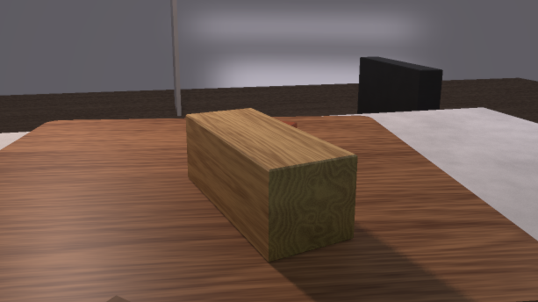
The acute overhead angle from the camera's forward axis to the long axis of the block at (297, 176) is 27°.
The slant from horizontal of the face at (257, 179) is 90°.
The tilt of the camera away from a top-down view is 73°.
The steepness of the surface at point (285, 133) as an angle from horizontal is 0°.
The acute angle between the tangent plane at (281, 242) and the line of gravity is 0°.
